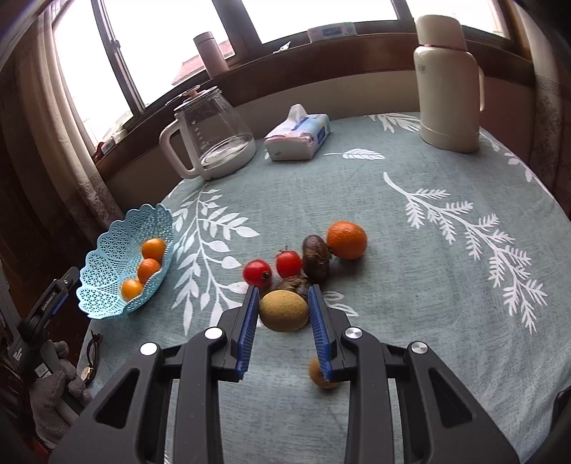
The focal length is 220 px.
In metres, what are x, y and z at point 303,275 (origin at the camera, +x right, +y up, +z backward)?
(0.019, -0.038, -0.208)

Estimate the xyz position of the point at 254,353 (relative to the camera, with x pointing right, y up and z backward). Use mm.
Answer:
(-26, -103, -172)

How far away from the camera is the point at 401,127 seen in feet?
1.22

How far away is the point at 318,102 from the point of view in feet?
1.72

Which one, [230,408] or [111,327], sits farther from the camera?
[111,327]

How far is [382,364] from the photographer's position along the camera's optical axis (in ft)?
0.20

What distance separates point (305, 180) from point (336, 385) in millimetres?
272

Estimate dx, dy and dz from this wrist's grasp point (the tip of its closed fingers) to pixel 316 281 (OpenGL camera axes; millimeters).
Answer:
(29, -7, -73)

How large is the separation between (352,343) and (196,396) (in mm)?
58

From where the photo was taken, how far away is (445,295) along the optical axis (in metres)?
0.14

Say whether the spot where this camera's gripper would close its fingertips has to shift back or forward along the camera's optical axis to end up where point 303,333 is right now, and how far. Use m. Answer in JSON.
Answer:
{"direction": "forward", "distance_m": 0.042}

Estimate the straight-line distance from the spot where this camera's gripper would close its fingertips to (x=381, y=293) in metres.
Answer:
0.10

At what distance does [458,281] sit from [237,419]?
0.22 meters

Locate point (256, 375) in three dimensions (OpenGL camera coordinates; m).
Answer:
(-0.023, -0.116, -0.154)

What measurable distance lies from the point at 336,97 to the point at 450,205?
0.46 meters

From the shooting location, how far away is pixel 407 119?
1.263 feet

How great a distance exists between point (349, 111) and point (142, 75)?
858mm

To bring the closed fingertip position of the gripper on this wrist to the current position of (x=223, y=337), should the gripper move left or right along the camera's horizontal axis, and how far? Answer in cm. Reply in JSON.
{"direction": "left", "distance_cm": 2.4}

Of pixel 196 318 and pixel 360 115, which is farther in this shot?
pixel 360 115

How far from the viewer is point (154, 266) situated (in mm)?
267

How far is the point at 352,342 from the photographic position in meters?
0.07

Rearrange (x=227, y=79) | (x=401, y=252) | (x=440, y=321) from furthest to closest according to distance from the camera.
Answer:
1. (x=227, y=79)
2. (x=401, y=252)
3. (x=440, y=321)

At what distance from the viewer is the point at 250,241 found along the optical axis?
10.89 inches

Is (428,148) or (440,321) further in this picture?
(428,148)

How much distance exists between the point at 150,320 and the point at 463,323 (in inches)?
13.26

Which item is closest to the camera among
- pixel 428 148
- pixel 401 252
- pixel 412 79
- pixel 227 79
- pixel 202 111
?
pixel 401 252

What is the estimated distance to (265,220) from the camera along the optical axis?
29.3 centimetres
